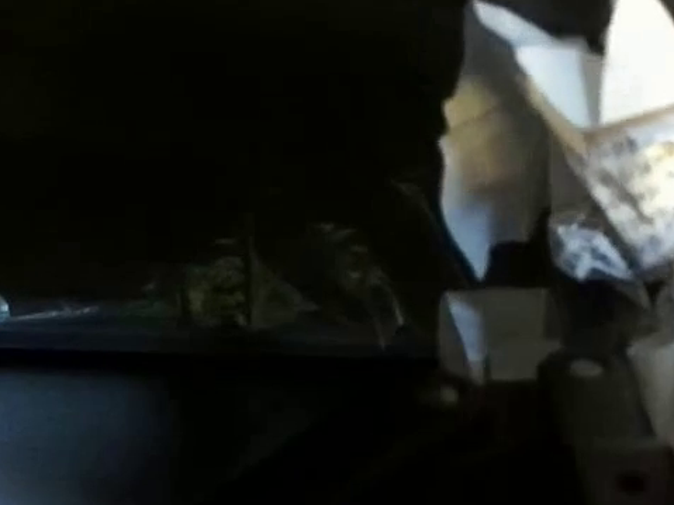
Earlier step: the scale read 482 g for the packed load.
### From where the camera stands, is the spot at pixel (397, 200) or the spot at pixel (618, 334) closer?
The spot at pixel (618, 334).

### the spot at pixel (117, 417) or the spot at pixel (639, 283) nearer to camera
The spot at pixel (639, 283).

### From where this photo was taken, how far away is the point @ (636, 184) in inches? No need to be exact. Write numbers in words.
Five inches.

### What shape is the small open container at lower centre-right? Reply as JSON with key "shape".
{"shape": "box-like"}

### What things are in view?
open boxes, clear crinkled plastic, a dark panel

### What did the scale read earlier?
482 g

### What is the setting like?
It is a dim, cluttered spot with a large, very dark area on the left.

